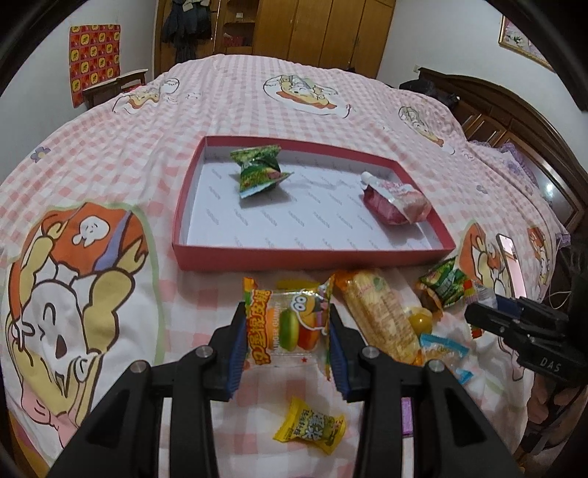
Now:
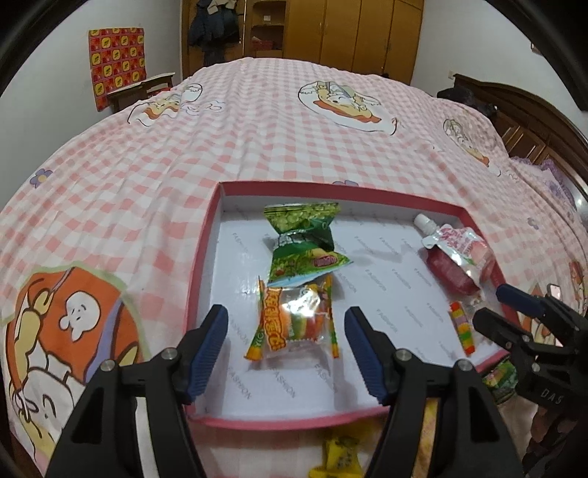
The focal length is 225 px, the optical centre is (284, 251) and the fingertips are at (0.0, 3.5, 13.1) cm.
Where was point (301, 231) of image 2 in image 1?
[257, 158]
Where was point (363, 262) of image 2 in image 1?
[303, 186]
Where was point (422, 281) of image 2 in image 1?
[353, 203]
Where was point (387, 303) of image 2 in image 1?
[321, 209]
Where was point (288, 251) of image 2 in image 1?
[251, 170]
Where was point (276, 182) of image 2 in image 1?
[243, 137]
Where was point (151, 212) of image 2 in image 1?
[151, 162]
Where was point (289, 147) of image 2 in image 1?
[253, 124]
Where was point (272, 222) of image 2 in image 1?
[237, 159]
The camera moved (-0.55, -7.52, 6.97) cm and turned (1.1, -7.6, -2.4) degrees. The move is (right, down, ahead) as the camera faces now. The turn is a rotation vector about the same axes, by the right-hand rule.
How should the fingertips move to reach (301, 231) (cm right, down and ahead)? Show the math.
In image 1: (257, 158)
Lens distortion: too large to triangulate
Estimated depth ≈ 15.1 cm
Right of the camera = (x − centre x) × depth ÷ focal length = (301 − 284) × 15.1 ÷ 225 = 1.1 cm
Down from the camera = (y − centre y) × depth ÷ focal length = (231 − 251) × 15.1 ÷ 225 = -1.3 cm
From the fingertips = (right, down, depth) − fingertips = (1.1, -1.3, 15.1) − (0.0, 3.5, 13.1) = (1.1, -4.8, 2.0) cm
Would the fingertips close on that exact spot? no
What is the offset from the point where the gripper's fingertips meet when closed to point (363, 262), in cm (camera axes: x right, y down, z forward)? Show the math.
In image 1: (303, 186)
Lens distortion: small
With the camera's turn undone = (303, 186) rotated by (-1.1, 7.6, 2.4) degrees = (336, 191)
Disparity in y = 191 − 262 = -71 px
Pixels from centre = 191 − 251 = -60 px
Depth = (focal length × move down − pixels from centre × move ahead) ÷ disparity = (225 × (-7.52) − (-60) × 6.97) ÷ (-71) = (-1692 − (-418.2)) ÷ (-71) = -1273.8 ÷ (-71) = 17.9 cm
Right of the camera ≈ 6.5 cm
Down from the camera ≈ 0.9 cm
From the fingertips = (right, down, depth) − fingertips = (6.5, 0.9, 17.9) − (0.0, 3.5, 13.1) = (6.5, -2.6, 4.8) cm
Would the fingertips close on that exact spot? no
